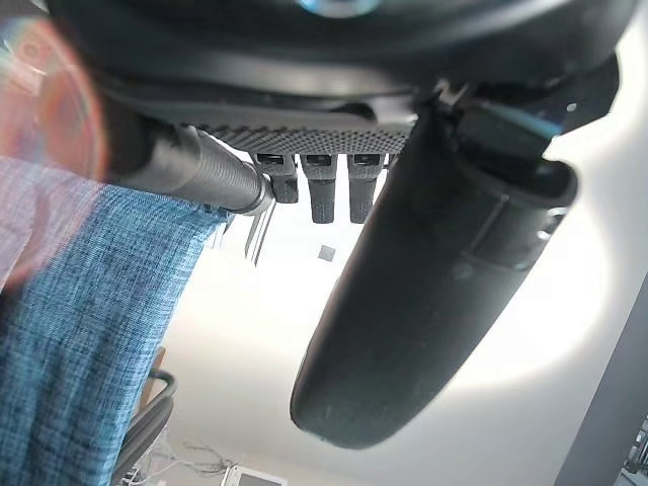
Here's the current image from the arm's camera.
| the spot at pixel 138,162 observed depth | 7cm |
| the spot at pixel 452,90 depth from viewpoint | 5cm |
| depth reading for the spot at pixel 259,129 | 8cm |
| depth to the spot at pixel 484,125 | 5cm |
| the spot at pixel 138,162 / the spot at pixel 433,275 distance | 7cm |
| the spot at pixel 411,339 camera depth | 7cm |
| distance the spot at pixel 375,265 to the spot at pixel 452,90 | 3cm |
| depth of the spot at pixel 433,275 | 6cm |
